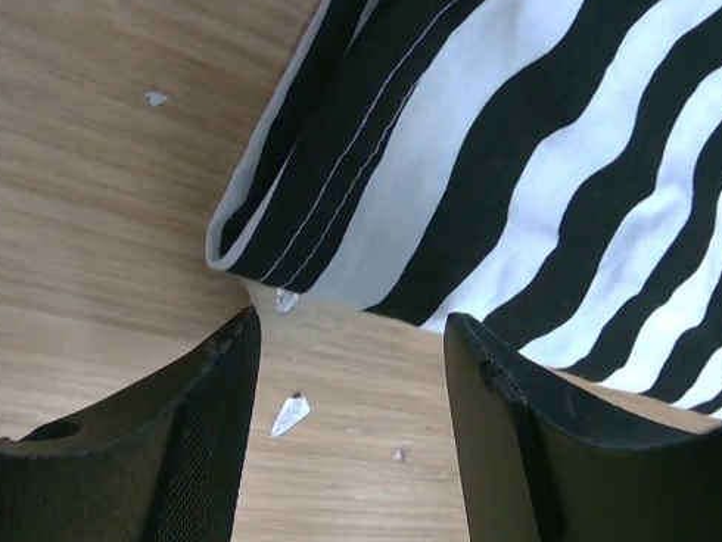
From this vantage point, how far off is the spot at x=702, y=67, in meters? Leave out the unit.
0.153
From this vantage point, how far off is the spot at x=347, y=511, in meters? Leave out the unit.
0.205
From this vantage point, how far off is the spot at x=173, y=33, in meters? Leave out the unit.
0.113
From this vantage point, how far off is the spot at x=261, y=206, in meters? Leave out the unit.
0.130
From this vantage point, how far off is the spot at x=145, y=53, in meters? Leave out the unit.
0.113
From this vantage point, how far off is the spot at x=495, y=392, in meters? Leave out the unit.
0.092
